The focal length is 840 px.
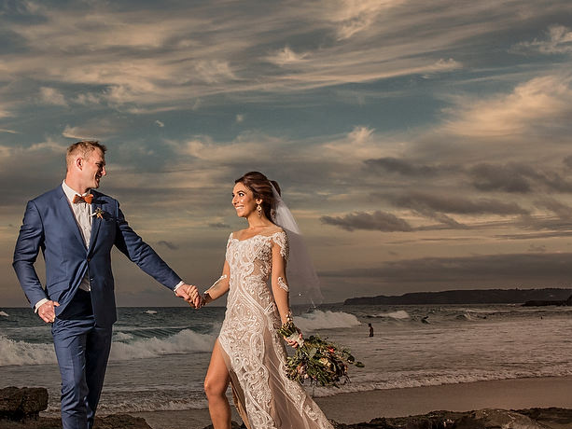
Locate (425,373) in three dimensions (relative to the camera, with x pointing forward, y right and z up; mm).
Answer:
(18400, 3001, -3413)

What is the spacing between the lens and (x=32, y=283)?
21.6 ft

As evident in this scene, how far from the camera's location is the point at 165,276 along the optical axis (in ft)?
23.4

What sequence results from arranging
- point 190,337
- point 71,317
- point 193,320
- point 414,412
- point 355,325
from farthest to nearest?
point 193,320 → point 355,325 → point 190,337 → point 414,412 → point 71,317

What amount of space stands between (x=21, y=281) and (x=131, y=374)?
48.3 ft

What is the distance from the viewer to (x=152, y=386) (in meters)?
17.5

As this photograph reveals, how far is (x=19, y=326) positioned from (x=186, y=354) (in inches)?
1320

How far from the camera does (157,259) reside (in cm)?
719

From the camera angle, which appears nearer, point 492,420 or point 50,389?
point 492,420

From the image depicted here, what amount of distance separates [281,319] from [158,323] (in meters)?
57.3

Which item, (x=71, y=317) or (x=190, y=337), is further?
(x=190, y=337)

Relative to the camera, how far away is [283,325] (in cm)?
666

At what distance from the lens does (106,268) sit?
6.80 metres

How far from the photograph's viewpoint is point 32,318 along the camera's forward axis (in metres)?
73.1

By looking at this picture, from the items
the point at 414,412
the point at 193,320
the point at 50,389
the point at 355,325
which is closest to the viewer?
the point at 414,412

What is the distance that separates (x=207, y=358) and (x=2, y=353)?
22.1 feet

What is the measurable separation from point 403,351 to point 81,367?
20181mm

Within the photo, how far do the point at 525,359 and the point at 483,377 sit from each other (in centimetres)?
483

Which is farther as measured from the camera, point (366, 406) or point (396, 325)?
point (396, 325)

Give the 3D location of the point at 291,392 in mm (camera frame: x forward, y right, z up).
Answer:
(6594, 41, -1366)

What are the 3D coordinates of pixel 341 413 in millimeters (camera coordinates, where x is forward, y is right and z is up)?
(12316, 786, -2854)

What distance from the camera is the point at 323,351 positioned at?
6.60 m

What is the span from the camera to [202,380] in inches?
744
